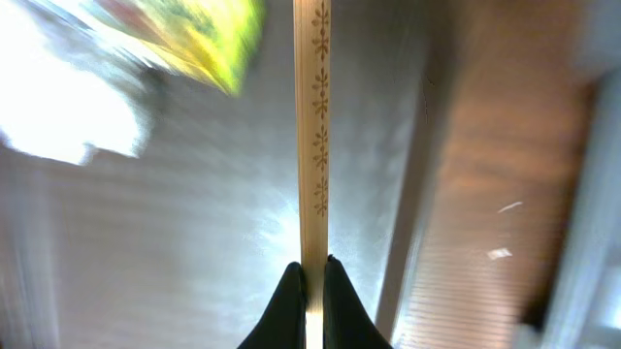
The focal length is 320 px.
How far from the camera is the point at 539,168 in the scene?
0.550 ft

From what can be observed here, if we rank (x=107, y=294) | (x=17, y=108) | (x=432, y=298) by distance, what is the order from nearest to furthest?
(x=17, y=108), (x=432, y=298), (x=107, y=294)

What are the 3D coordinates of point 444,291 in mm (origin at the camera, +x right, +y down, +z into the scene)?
(86, 74, 196)

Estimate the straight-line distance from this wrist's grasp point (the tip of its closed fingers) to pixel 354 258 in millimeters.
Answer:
109

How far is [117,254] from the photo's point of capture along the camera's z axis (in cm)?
22.8

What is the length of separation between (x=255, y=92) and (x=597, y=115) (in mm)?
177

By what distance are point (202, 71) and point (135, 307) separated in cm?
18.9

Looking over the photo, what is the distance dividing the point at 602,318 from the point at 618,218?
0.210 ft

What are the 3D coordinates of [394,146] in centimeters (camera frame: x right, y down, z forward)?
(4.8, -1.5, 17.5)

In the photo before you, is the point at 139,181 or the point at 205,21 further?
the point at 139,181

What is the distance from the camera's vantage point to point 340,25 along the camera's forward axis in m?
0.16

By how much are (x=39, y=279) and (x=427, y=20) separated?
330mm

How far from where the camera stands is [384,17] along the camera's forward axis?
15.8 cm

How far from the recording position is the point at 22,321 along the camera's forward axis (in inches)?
10.40

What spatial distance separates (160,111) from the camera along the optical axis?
0.629 feet

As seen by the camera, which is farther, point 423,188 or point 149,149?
point 149,149

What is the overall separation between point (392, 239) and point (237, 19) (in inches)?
5.96

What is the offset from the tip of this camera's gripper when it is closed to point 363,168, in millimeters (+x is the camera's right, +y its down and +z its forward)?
(32, -38, 86)

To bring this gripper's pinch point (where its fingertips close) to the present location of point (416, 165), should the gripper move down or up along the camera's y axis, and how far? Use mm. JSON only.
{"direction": "up", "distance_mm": 39}

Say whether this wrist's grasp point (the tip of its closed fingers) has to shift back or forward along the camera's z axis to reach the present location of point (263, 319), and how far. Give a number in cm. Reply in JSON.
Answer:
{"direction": "back", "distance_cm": 3.0}

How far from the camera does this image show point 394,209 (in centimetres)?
18.4

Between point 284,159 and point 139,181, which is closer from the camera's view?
point 284,159

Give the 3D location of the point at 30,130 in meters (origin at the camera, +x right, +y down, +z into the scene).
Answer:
(-0.143, -0.022, 0.161)

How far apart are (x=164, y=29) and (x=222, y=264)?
147 mm

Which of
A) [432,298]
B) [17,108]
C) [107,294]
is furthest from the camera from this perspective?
[107,294]

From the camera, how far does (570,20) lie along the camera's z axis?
0.15 m

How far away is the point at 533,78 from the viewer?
0.16 meters
